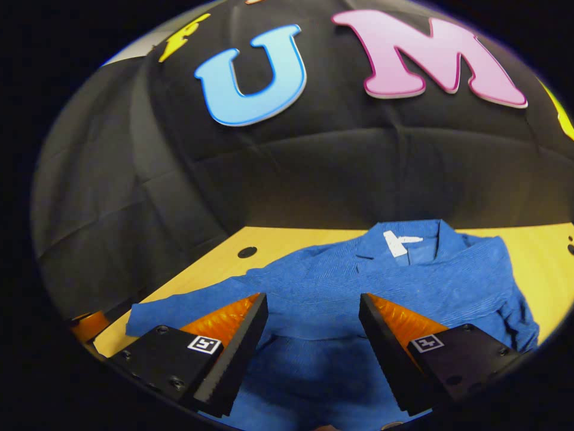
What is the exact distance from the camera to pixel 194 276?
1.276 feet

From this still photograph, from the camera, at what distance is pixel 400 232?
345 millimetres

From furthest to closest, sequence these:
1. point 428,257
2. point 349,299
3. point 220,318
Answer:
point 428,257
point 349,299
point 220,318

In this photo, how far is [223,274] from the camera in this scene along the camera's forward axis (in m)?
0.377

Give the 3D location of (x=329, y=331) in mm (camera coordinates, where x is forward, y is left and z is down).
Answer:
(187, -46, 158)

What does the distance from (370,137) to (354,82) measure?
0.430ft

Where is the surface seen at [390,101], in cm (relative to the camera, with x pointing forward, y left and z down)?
(24.6, -17.4, -23.5)

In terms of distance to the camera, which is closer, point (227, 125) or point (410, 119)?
point (410, 119)

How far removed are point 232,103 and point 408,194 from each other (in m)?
0.460

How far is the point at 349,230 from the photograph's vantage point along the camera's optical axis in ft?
1.476

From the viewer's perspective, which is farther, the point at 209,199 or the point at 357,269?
the point at 209,199

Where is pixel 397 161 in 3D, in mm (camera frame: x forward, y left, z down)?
(306, -207, -120)

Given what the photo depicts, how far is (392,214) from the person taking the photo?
37.3 cm

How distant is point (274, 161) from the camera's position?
1.412 ft

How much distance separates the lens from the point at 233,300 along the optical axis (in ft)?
0.915

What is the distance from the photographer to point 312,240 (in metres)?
0.446

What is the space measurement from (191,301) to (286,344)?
0.207 metres

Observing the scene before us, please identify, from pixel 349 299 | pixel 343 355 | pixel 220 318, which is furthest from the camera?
pixel 349 299

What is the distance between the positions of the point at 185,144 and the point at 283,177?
36.1 cm

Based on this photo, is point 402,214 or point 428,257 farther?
point 402,214

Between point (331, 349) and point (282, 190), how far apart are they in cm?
39.7

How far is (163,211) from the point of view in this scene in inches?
23.21

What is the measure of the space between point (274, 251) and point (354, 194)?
9.07 inches
